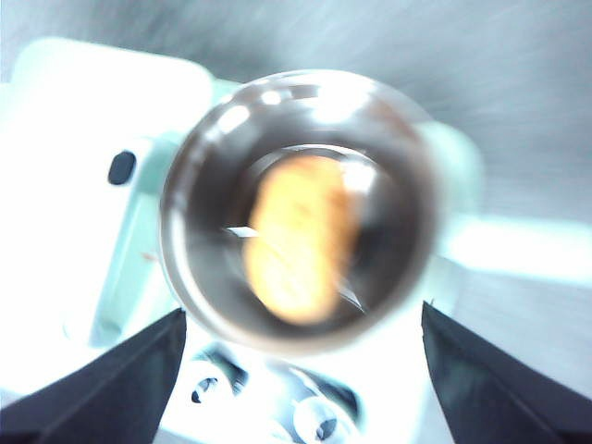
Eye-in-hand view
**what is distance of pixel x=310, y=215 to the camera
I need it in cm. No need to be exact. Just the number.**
21

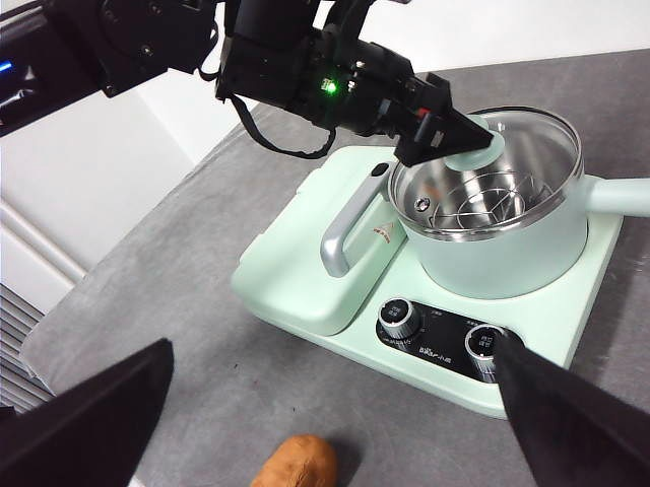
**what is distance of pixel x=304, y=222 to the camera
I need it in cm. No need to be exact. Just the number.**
54

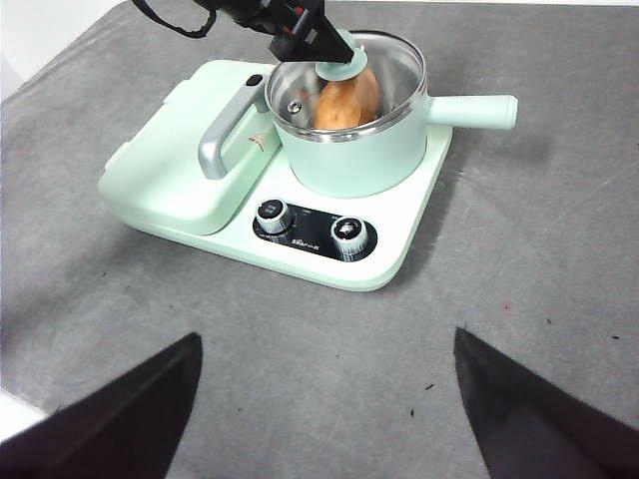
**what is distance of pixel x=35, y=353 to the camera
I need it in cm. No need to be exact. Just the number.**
49

